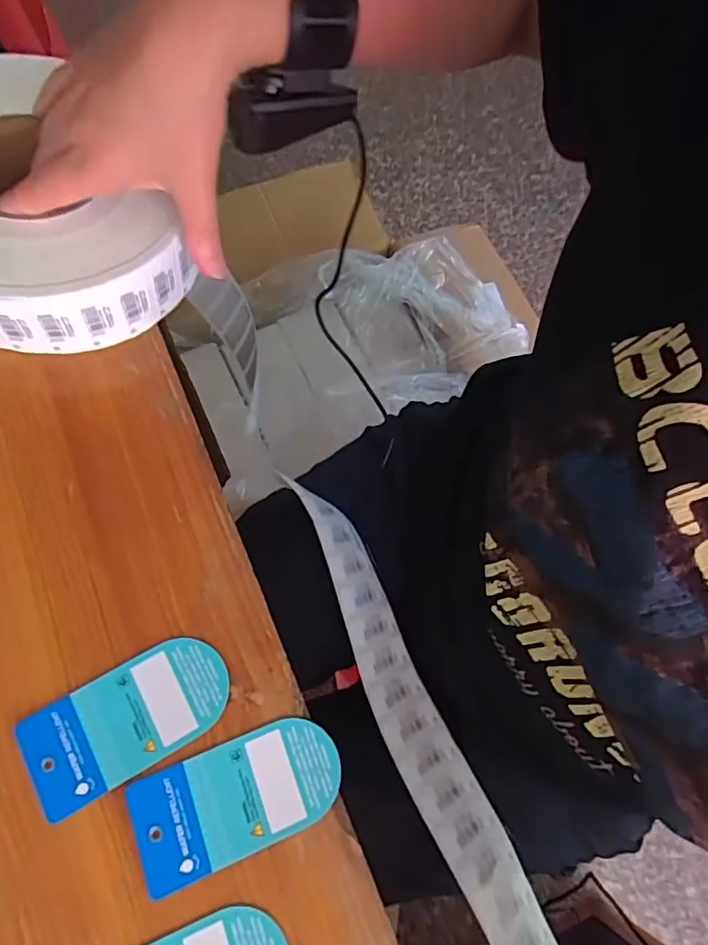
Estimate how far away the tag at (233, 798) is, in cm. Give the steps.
Endpoints: (136, 845), (339, 757)
Actual size ≈ 10.2 cm
Size in the image = √((339 - 136)² + (845 - 757)²) = 221 px
Focal length ≈ 570 px
Distance from the camera = focal length × actual size / size in the image = 570 × 10.2 / 221 = 26.3 cm
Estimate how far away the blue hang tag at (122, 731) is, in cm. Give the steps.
Endpoints: (29, 778), (224, 662)
Actual size ≈ 10.6 cm
Size in the image = √((224 - 29)² + (778 - 662)²) = 227 px
Distance from the camera = focal length × actual size / size in the image = 570 × 10.6 / 227 = 26.6 cm
